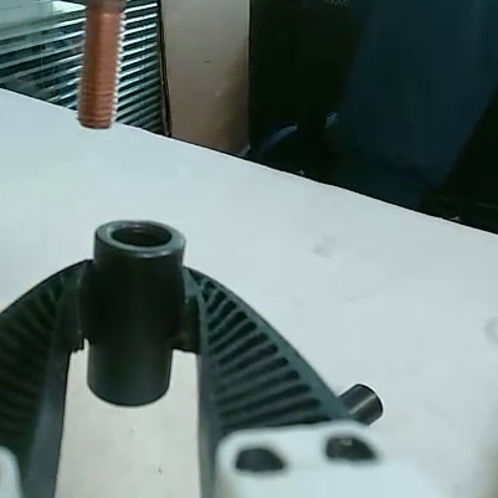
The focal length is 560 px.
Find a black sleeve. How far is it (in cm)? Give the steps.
Location: (133, 306)
Endpoints: (131, 405), (135, 220)
Size in the image = √((135 - 131)² + (405 - 220)²) = 185 px
Real size ≈ 4.4 cm
Depth = focal length × real size / size in the image = 560 × 4.4 / 185 = 13.3 cm
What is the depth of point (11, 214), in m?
0.46
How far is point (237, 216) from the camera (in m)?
0.47
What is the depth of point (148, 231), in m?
0.14
